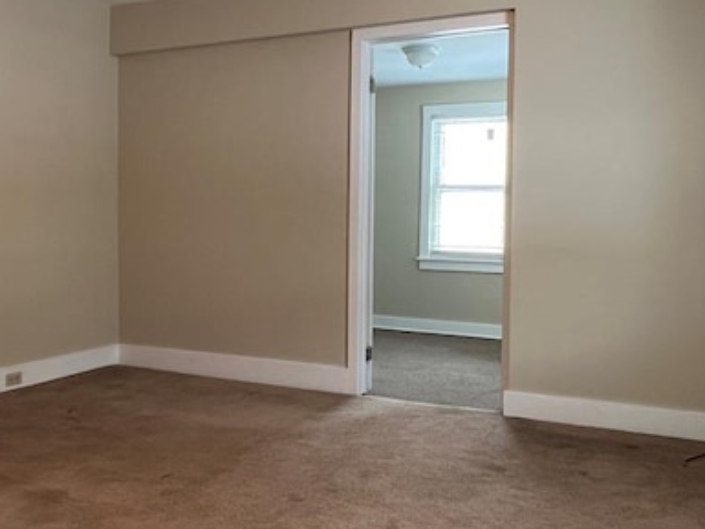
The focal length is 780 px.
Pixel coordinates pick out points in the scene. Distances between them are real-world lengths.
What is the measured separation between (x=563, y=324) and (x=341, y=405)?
126cm

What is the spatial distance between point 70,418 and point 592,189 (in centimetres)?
289

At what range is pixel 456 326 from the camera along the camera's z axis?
724 centimetres

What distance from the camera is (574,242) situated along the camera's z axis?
4.03 meters

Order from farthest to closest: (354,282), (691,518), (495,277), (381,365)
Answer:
(495,277) > (381,365) > (354,282) > (691,518)

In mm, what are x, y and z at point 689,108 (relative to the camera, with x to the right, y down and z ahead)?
(1573, -734, 3778)

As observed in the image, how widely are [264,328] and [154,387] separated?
2.50ft

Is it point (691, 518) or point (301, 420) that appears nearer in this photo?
point (691, 518)

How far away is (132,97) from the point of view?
5179 millimetres

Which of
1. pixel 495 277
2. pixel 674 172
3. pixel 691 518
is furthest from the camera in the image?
pixel 495 277

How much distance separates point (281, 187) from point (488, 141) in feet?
9.57

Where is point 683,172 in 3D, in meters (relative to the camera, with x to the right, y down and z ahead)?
(1.56, -0.44, 3.81)

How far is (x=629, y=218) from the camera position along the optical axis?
3.91m

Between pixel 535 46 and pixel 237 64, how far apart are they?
1854mm

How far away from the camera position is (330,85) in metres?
4.60

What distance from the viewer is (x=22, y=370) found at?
4578 millimetres

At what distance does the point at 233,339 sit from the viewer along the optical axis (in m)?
4.96

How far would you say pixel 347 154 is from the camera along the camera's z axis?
4.58 meters

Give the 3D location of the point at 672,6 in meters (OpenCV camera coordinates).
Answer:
(1.51, -1.22, 3.78)

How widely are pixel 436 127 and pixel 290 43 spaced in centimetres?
284

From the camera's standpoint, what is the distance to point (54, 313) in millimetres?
4813

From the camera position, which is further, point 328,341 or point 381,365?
point 381,365

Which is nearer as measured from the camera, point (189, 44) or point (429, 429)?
point (429, 429)
